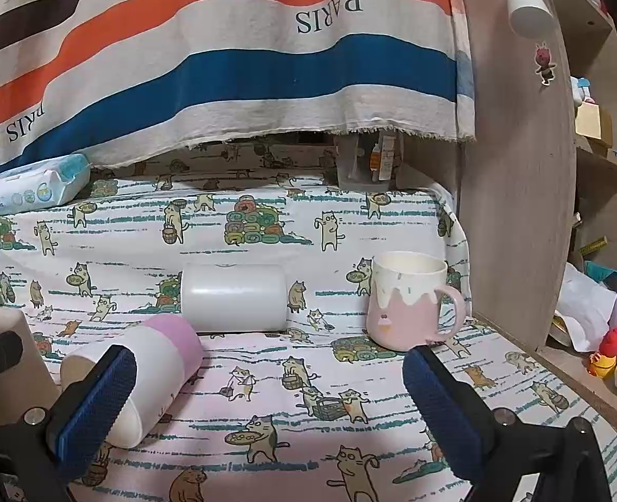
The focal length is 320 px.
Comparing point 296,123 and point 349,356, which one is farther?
point 296,123

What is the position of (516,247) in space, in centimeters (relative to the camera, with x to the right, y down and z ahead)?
(26.7, -0.5, 34.8)

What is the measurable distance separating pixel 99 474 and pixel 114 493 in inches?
0.86

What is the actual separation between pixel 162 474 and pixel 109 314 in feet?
0.934

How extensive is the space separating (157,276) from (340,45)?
0.379 metres

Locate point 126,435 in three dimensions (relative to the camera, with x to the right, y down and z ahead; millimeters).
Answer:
(-120, 127, 167)

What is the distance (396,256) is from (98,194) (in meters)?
0.443

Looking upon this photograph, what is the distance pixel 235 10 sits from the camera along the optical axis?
0.304 metres

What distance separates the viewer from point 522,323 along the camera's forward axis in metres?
0.334

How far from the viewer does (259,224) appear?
0.405m

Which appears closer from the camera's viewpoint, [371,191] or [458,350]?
[458,350]

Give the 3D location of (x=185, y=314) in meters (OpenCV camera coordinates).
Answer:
(-0.125, 0.066, 0.310)

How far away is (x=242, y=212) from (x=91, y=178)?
0.289m

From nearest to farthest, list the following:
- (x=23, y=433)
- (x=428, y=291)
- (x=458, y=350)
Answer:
1. (x=23, y=433)
2. (x=428, y=291)
3. (x=458, y=350)

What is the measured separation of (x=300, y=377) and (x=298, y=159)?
0.388 meters

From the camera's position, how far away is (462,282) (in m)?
0.449

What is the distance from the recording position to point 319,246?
42.5 cm

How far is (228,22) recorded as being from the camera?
30.5 cm

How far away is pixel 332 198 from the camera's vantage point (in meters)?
0.419

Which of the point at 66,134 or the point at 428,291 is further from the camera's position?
the point at 66,134

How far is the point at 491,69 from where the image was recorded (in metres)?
0.335

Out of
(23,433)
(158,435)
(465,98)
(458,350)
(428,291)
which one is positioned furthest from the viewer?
(465,98)

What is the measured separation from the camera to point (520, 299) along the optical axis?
341mm
